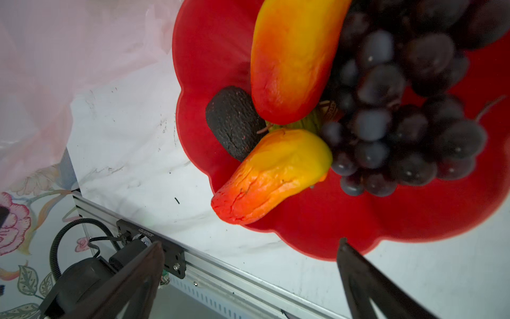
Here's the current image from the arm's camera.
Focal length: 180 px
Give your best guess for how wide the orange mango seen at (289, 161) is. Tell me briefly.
It measures about 1.6in.
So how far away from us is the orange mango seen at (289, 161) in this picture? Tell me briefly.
I'd estimate 4.3in.
